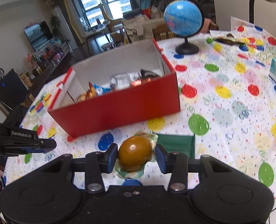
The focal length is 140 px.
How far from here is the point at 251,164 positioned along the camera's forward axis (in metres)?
0.179

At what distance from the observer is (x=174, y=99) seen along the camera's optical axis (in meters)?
0.277

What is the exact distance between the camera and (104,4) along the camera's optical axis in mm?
3614

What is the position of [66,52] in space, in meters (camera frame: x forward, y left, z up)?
(3.656, 2.204, 1.833)

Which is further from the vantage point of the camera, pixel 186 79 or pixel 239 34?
pixel 239 34

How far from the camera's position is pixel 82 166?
3.42 inches

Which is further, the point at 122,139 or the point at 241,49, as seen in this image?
the point at 241,49

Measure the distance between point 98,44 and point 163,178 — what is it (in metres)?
3.949

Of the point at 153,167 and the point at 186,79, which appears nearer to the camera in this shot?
the point at 153,167

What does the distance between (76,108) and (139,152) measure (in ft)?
0.616

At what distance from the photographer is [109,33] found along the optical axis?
3.336m

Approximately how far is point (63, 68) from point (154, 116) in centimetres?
355.1

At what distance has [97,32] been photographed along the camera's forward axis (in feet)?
9.847

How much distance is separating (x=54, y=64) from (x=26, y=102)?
1553 mm

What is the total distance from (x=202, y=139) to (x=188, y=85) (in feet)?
0.548

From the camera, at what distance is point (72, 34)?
3847 mm

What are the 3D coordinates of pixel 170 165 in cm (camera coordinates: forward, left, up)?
(9.1, -2.3, -3.7)

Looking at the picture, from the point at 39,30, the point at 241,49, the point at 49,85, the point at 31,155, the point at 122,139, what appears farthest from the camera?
the point at 39,30

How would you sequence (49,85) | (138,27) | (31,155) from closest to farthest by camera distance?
(31,155) → (49,85) → (138,27)

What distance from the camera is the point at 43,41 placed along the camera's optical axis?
291.7 centimetres

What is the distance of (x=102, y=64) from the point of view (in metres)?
0.422

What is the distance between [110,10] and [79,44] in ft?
5.301

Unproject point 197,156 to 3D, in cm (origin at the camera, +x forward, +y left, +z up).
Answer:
(22.8, -10.7, -8.0)
